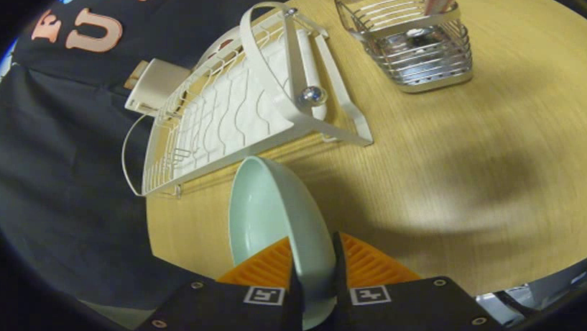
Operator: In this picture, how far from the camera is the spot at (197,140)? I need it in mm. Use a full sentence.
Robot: The z-distance from the camera to the spot at (197,140) is 448 millimetres.
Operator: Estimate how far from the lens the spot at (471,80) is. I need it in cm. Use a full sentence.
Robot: From the lens, the spot at (471,80) is about 16.1 centimetres away.
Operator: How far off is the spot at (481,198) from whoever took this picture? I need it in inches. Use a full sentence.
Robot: From the lens, the spot at (481,198) is about 5.8 inches away.
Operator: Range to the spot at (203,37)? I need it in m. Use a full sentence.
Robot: The spot at (203,37) appears at a camera distance of 0.609 metres.
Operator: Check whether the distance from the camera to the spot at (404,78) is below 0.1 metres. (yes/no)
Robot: no
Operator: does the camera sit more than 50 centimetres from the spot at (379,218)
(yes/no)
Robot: no
